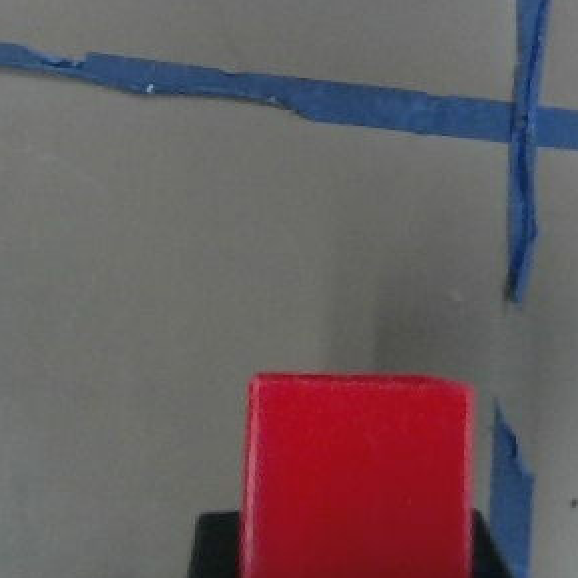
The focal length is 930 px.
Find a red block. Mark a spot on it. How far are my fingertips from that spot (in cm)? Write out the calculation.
Where the fingertips would meet: at (339, 571), depth ≈ 16.0 cm
Red block: at (357, 461), depth ≈ 12.7 cm
Ahead = object depth - fingertip depth = 12.7 - 16.0 = -3.3 cm
Right of the fingertips ≈ 0.0 cm
Down from the fingertips ≈ -2.7 cm
Distance = √(ahead² + right² + down²) = √((-3.3)² + 0.0² + (-2.7)²) = 4.3 cm
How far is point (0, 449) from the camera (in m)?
0.20
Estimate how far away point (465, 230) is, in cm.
21.8
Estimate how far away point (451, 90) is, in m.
0.22
